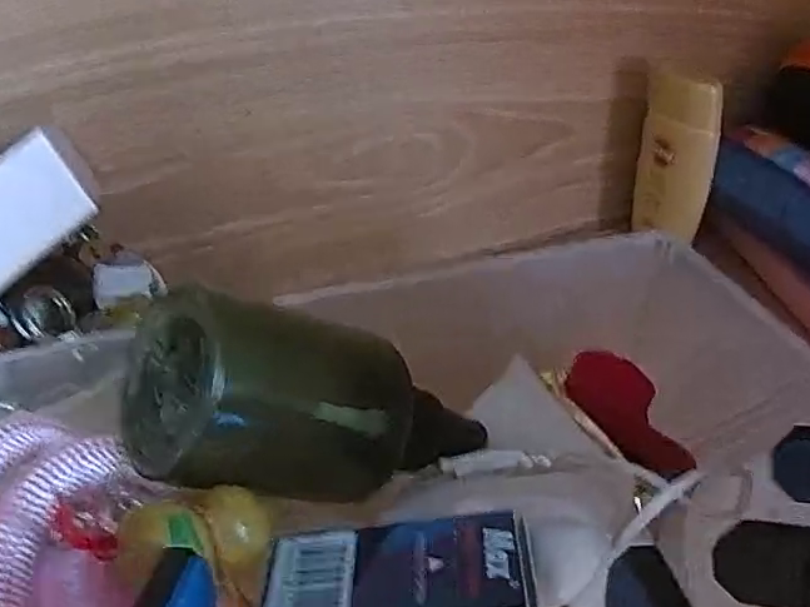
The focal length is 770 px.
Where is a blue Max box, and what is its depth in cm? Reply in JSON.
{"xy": [402, 585], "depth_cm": 12.6}
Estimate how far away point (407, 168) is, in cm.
35.0
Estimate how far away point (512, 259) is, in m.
0.25
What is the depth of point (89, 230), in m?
0.28
